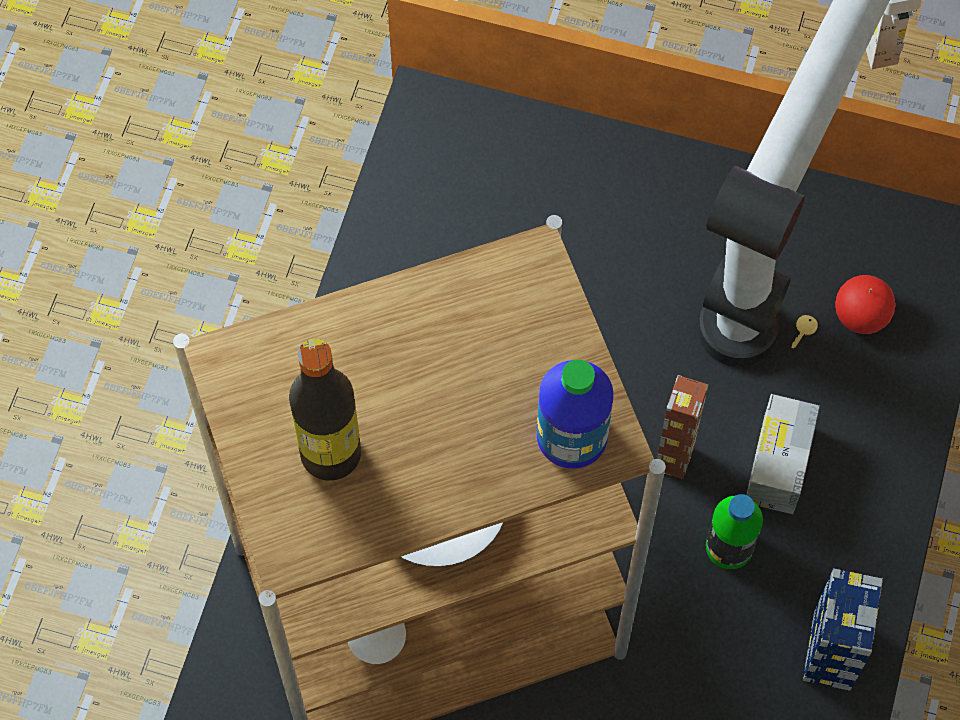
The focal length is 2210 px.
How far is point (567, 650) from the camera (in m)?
2.718
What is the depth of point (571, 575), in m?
2.543
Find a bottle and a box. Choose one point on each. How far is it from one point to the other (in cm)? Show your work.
Bottle: pixel (734, 531), depth: about 267.3 cm
Box: pixel (782, 453), depth: about 275.8 cm
Offset across the image: about 11.4 cm
Depth offset = 275.8 - 267.3 = 8.5 cm
Total distance = sqrt(offset across the image^2 + depth offset^2) = sqrt(11.4^2 + 8.5^2) = 14.2 cm
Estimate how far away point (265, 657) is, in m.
2.725
